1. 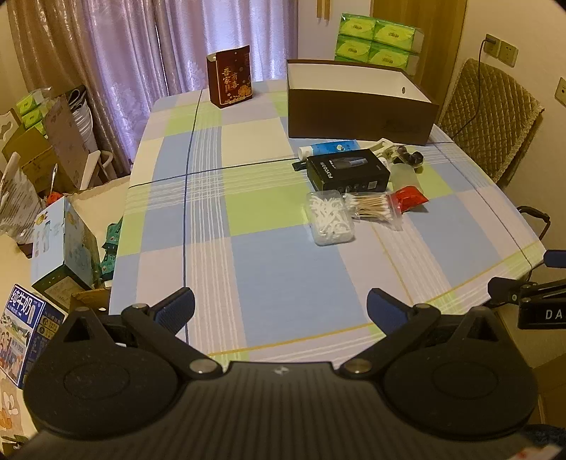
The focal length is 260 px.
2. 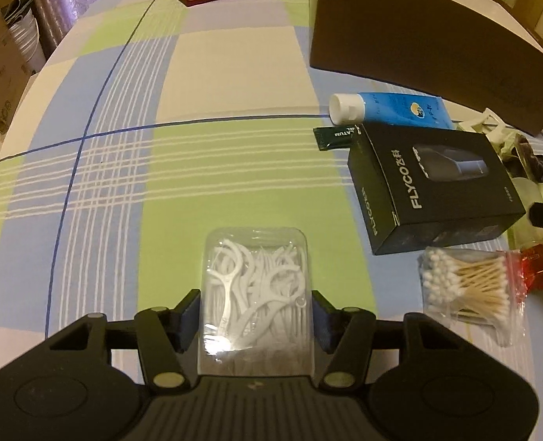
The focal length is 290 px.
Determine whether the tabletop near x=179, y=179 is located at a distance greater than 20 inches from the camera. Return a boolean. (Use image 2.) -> false
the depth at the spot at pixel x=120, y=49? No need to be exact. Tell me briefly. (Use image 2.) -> Roughly 11 inches from the viewpoint.
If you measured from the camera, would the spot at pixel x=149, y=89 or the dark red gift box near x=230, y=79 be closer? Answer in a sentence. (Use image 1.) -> The dark red gift box near x=230, y=79 is in front.
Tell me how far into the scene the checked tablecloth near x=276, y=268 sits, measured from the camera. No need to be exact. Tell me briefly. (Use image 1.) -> Depth: 14 inches.
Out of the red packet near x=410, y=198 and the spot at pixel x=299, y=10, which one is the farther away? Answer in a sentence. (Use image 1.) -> That's the spot at pixel x=299, y=10.
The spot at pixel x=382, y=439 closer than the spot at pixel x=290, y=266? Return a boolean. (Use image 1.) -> true
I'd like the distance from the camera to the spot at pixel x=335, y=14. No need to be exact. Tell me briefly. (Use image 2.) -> Close to 8 inches.
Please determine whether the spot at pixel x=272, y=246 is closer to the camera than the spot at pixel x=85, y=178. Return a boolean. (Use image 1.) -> true
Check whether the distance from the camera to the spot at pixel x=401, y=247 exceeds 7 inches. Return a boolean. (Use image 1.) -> true
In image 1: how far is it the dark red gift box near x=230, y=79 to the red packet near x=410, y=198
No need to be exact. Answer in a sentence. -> I get 21 inches.
